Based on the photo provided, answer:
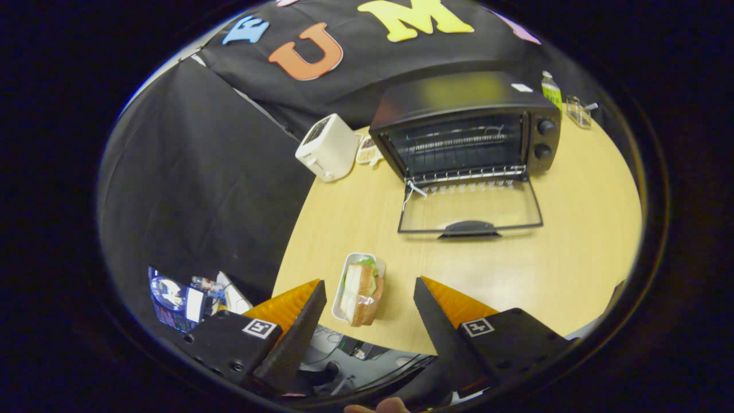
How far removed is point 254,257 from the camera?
81.9 cm

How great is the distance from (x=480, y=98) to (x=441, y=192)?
0.24m

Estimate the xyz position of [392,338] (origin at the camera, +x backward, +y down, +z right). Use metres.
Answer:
(-0.244, 0.260, 0.035)

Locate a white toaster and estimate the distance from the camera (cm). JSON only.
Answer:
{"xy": [328, 147], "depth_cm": 46.9}

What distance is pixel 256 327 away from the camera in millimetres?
55

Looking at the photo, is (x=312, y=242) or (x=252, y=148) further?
(x=252, y=148)

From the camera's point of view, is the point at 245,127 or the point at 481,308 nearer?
the point at 481,308

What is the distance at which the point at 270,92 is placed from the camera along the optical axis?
0.60 metres

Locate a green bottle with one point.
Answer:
[551, 92]

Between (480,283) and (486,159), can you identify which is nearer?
(480,283)

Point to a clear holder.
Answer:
(578,111)

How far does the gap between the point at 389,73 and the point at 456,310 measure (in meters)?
0.77

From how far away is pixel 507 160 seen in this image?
28.4cm

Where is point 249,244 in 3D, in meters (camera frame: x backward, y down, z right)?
(-0.804, 0.212, -0.652)

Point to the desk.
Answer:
(562, 252)

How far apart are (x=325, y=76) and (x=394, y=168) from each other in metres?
0.59

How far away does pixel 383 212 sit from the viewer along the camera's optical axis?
0.44m

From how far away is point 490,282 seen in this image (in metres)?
0.23

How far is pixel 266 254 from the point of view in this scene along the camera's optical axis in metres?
0.87

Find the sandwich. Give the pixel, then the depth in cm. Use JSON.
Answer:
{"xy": [361, 291], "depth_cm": 23.9}

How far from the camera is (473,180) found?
34.8 cm

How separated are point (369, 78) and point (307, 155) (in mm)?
447
